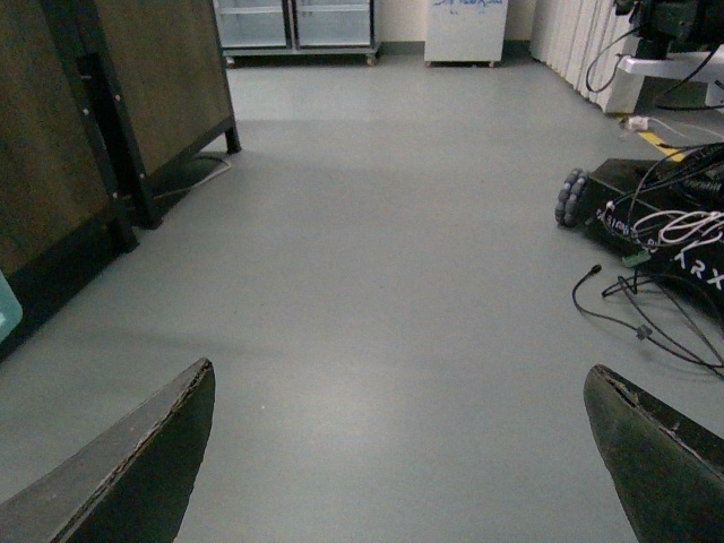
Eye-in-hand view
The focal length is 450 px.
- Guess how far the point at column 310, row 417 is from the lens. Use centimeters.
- Somewhere near 72.4 centimeters.
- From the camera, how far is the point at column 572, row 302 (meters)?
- The camera is 0.957 meters from the point at column 572, row 302.
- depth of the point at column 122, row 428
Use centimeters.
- It's about 7.4 centimeters away.
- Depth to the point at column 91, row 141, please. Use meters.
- 1.035 meters from the camera.
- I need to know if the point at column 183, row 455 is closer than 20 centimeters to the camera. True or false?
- True
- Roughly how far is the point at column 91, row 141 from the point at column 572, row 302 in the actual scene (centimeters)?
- Straight line: 114.1 centimeters.
